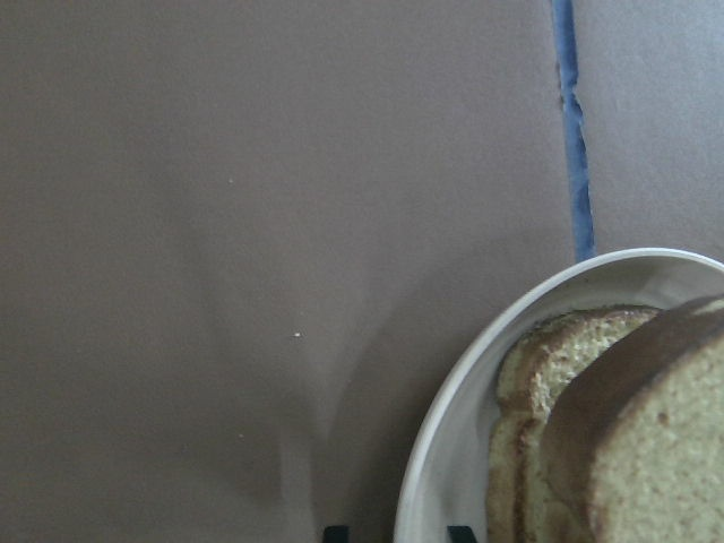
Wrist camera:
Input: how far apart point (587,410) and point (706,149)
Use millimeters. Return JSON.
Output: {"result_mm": 155}
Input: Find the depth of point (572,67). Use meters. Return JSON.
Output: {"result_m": 0.21}
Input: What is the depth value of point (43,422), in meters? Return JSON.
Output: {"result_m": 0.15}
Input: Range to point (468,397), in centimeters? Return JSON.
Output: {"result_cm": 18}
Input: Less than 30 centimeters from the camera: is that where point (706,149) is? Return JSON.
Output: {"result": true}
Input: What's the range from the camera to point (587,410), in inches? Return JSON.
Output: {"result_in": 6}
